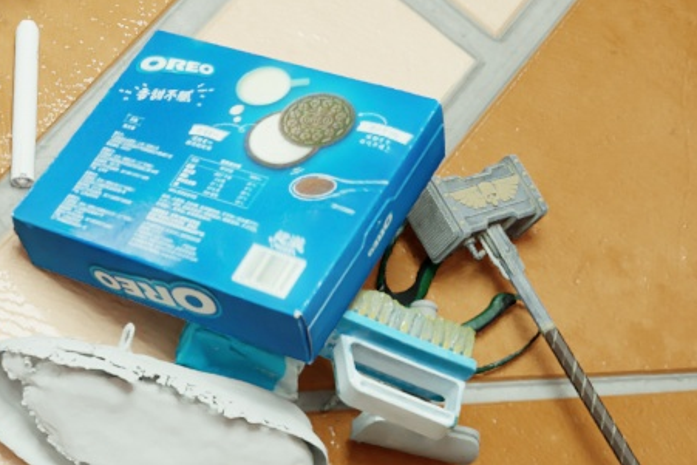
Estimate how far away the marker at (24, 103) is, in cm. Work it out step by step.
Edge pixels: (28, 19), (22, 188)
Actual size parallel to the image plane: about 12.4 cm
Size in the image = sqrt((28 - 22)^2 + (188 - 19)^2) = 169 px
Focal length: about 1420 px
Distance from the camera = focal length * actual size / size in the image = 1420 * 12.4 / 169 = 104.2 cm
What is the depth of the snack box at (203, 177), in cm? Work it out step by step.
Edge pixels: (79, 124), (392, 240)
Actual size parallel to the image plane: about 22.8 cm
Size in the image = sqrt((392 - 79)^2 + (240 - 124)^2) = 334 px
Distance from the camera = focal length * actual size / size in the image = 1420 * 22.8 / 334 = 96.9 cm
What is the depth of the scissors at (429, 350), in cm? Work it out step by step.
Edge pixels: (436, 266), (351, 435)
Actual size parallel to the image plane: about 14.1 cm
Size in the image = sqrt((436 - 351)^2 + (435 - 266)^2) = 189 px
Distance from the camera = focal length * actual size / size in the image = 1420 * 14.1 / 189 = 105.9 cm
